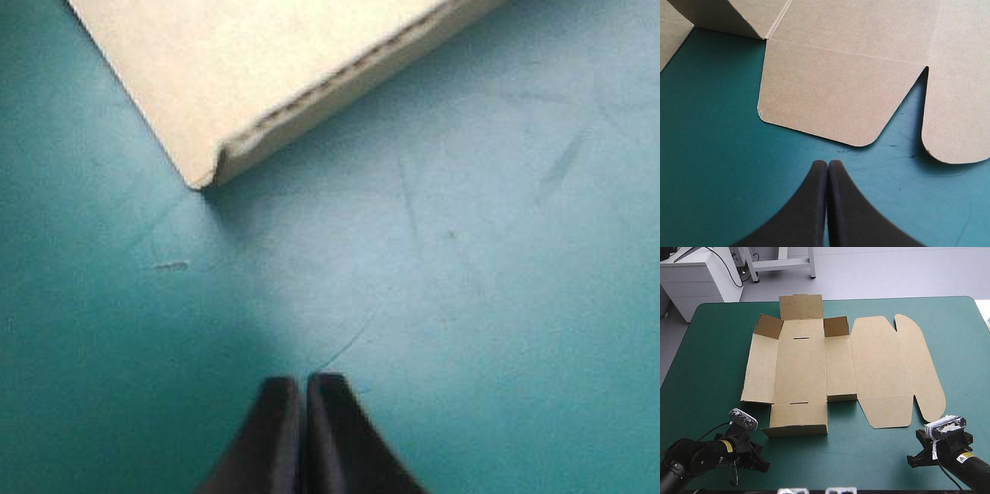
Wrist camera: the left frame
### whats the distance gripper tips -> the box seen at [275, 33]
~98mm.

